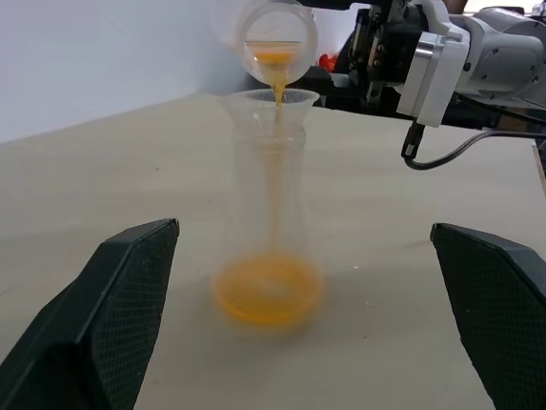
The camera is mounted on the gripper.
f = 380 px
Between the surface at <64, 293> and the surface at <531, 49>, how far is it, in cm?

About 30.8cm

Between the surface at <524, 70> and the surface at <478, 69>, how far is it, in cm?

About 3.9cm

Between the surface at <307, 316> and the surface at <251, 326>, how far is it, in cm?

About 4.0cm

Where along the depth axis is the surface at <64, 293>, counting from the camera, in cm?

About 6.6cm

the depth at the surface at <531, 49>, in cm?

About 25.1cm

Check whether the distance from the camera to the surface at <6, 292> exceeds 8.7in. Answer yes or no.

Yes

